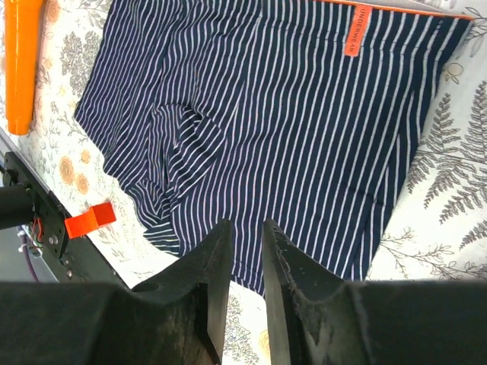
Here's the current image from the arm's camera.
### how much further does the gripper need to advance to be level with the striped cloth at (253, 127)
12.2cm from the fingertips.

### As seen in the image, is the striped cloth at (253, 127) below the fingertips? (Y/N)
N.

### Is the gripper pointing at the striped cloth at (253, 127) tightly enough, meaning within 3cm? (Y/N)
N.

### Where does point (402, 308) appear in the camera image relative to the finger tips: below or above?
Point (402, 308) appears below the finger tips in the camera image.

